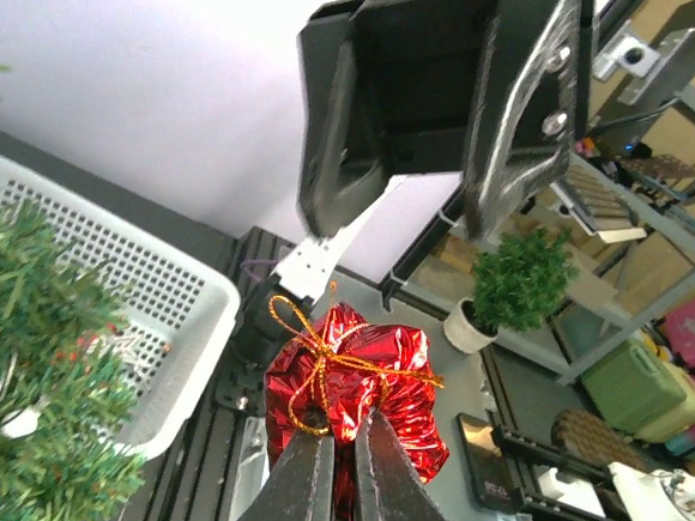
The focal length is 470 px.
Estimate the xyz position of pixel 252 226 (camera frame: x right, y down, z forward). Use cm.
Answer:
(-18.1, -6.3, 89.8)

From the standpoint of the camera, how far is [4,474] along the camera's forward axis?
0.572 feet

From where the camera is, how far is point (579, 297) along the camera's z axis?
222.1cm

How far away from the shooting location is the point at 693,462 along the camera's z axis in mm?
2446

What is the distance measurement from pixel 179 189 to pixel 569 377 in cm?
235.0

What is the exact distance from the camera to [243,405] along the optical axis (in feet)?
1.910

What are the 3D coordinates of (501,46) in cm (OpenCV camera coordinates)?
(4.0, -5.6, 12.4)

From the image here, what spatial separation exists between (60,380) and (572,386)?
9.069 feet

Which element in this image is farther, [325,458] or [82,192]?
[82,192]

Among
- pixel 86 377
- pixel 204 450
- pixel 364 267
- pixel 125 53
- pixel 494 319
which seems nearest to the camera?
pixel 86 377

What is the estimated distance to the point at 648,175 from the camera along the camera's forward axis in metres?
2.012

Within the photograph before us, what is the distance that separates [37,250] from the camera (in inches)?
6.41

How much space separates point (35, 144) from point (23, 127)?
0.100 feet

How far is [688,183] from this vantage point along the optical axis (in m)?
2.153

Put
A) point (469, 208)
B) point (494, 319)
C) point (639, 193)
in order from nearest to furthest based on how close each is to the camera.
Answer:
point (469, 208) < point (494, 319) < point (639, 193)

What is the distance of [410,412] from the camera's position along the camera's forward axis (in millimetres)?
92

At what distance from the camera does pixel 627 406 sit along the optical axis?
2391 mm

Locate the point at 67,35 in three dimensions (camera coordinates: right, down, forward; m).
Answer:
(-0.419, -0.338, 0.705)

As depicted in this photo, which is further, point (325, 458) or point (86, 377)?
point (86, 377)

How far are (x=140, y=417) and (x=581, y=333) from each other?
263.0 centimetres

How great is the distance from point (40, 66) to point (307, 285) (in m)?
0.572

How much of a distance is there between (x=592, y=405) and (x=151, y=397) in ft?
8.520

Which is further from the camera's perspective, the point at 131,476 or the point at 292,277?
the point at 292,277
